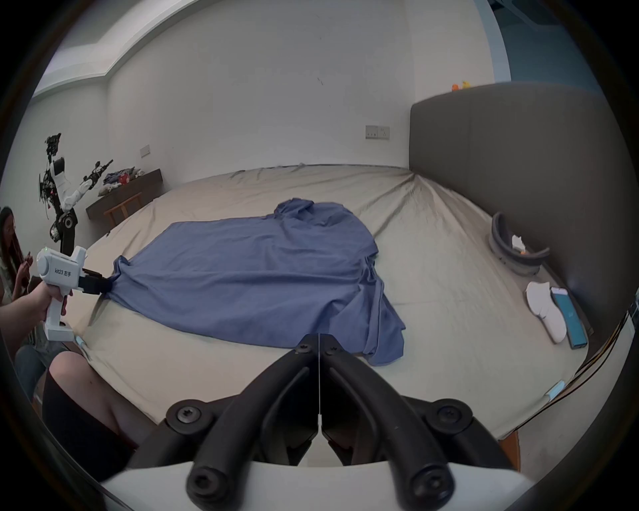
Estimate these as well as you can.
For this image, is pixel (183, 129) less than 2000 mm away from the camera?
A) No
B) Yes
B)

From the viewpoint of this shot, is pixel (471, 270) under 700 mm away?
A) Yes
B) No
A)

How much is the distance from pixel (293, 265) to pixel (390, 144)?
A) 2849 mm
B) 1928 mm
C) 883 mm
D) 1305 mm
D)

What distance separates pixel (351, 199) from the camera?
A) 401 mm
B) 604 mm
C) 1368 mm
D) 909 mm
B)

Depth-wise, which is further back, pixel (293, 265) or pixel (341, 323)?
A) pixel (293, 265)
B) pixel (341, 323)
A)

Give me the depth of pixel (237, 232).
A) 961 mm
B) 459 mm
C) 2015 mm
D) 219 mm
B)

